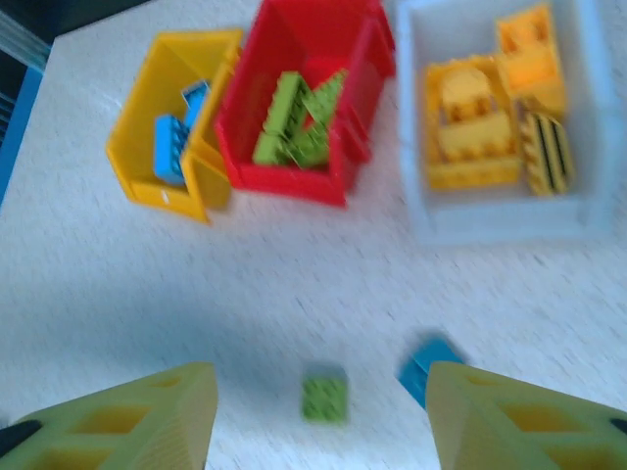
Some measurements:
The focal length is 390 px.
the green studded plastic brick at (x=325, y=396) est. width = 33 mm.
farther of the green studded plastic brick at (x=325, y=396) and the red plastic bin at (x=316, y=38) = The red plastic bin.
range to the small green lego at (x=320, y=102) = 362 mm.
